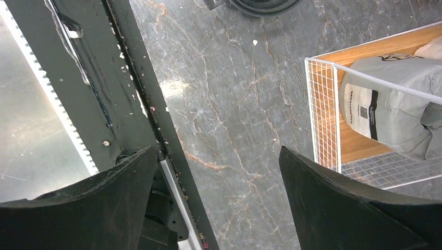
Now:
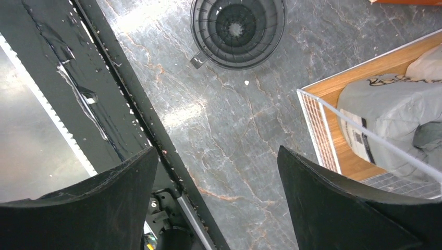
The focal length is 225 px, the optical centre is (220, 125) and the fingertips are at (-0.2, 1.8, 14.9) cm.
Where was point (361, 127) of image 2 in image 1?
[370, 100]
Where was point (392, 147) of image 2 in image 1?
[400, 121]
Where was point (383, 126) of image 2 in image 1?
[398, 97]
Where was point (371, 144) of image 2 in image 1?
[378, 118]
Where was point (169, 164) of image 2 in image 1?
[156, 124]
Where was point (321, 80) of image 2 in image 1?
[331, 52]
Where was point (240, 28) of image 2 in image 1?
out of view
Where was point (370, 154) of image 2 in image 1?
[375, 129]
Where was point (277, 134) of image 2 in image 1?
[277, 103]
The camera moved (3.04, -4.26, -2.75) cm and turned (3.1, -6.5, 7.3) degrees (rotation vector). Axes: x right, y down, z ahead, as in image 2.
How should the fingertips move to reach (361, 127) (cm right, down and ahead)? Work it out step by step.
Match in image 1: (370, 100)
Lens distortion: small
With the camera's turn undone = (370, 100) rotated by (-3.1, 6.5, -7.3) degrees = (405, 89)
Disparity in x = 405 − 361 = 44 px
Pixels from centre = 405 − 220 = 185 px
Depth = (focal length × move right − pixels from centre × move ahead) / disparity = (225 × 3.04 − 185 × (-2.75)) / 44 = (684 − (-508.75)) / 44 = 1192.75 / 44 = 27.1 cm
Right of the camera ≈ 17.2 cm
Down from the camera ≈ 0.2 cm
From the fingertips = (right, down, depth) − fingertips = (17.2, 0.2, 27.1) − (-0.2, 1.8, 14.9) = (17.4, -1.6, 12.2) cm
Between the fingers? no
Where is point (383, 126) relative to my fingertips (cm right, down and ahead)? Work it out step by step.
Match in image 1: (398, 97)
Lens distortion: small
With the camera's turn undone = (398, 97) rotated by (-3.1, 6.5, -7.3) degrees = (437, 81)
Disparity in x = 437 − 383 = 54 px
Pixels from centre = 437 − 220 = 217 px
Depth = (focal length × move right − pixels from centre × move ahead) / disparity = (225 × 3.04 − 217 × (-2.75)) / 54 = (684 − (-596.75)) / 54 = 1280.75 / 54 = 23.7 cm
Right of the camera ≈ 17.4 cm
Down from the camera ≈ 0.1 cm
From the fingertips = (right, down, depth) − fingertips = (17.4, 0.1, 23.7) − (-0.2, 1.8, 14.9) = (17.6, -1.7, 8.8) cm
Between the fingers? no
